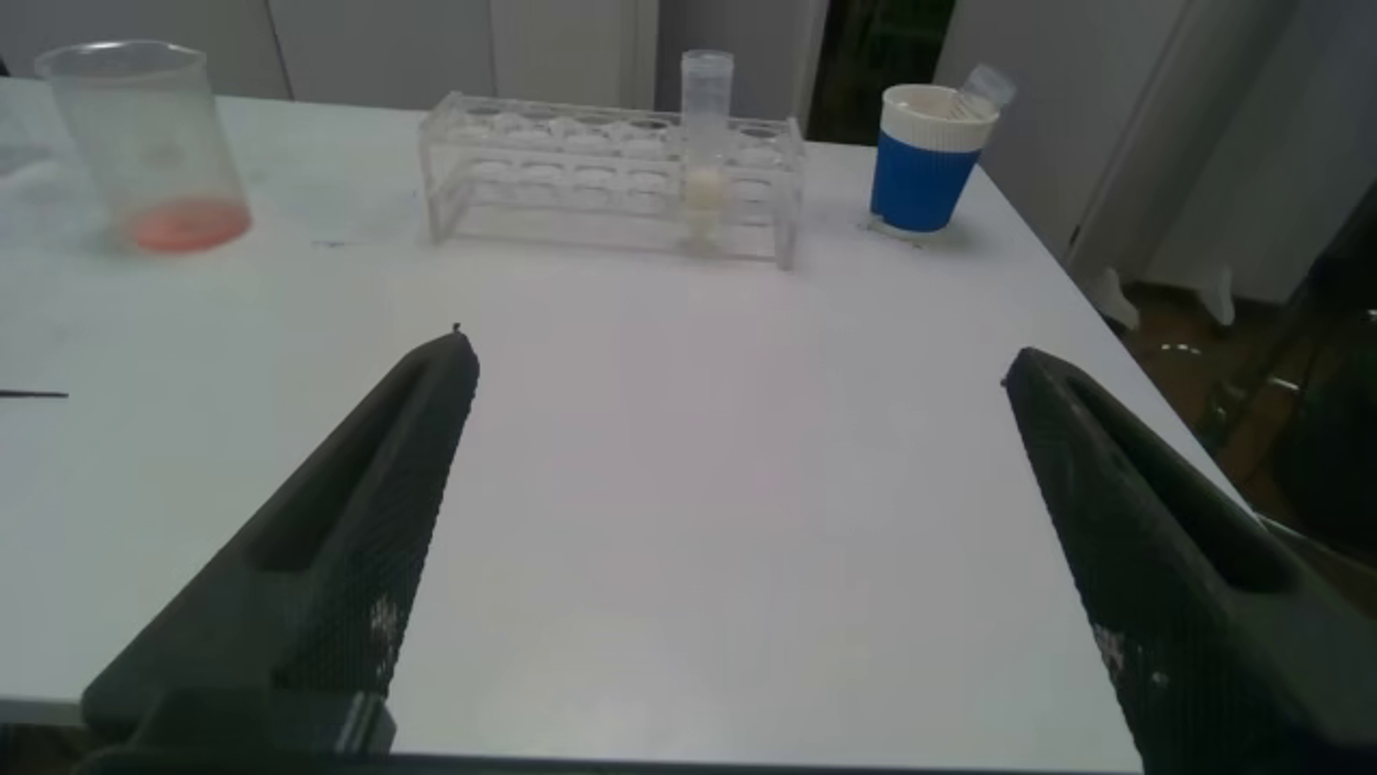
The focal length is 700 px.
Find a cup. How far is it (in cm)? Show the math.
Position in the image: (132, 87)
Endpoints: (115, 44), (173, 251)
Span in pixels = √((173 − 115)² + (251 − 44)²) = 215 px
Physical span ≈ 12.0 cm
Depth = focal length × physical span ÷ span in pixels = 700 × 12.0 ÷ 215 = 39.1 cm
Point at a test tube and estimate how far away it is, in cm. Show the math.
Position in the image: (704, 65)
Endpoints: (707, 50), (707, 233)
Span in pixels = 233 − 50 = 183 px
Physical span ≈ 10.9 cm
Depth = focal length × physical span ÷ span in pixels = 700 × 10.9 ÷ 183 = 41.7 cm
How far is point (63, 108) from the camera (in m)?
0.375
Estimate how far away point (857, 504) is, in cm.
30.4
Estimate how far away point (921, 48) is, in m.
2.294
